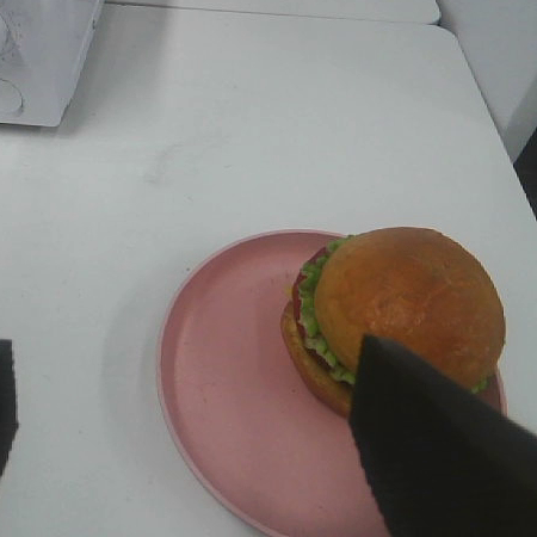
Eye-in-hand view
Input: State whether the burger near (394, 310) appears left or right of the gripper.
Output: right
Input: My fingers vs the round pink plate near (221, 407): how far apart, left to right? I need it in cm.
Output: right 3 centimeters
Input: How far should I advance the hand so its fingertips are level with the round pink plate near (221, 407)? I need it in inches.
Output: around 8 inches
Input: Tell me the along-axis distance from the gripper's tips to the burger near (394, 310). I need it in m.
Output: around 0.16 meters
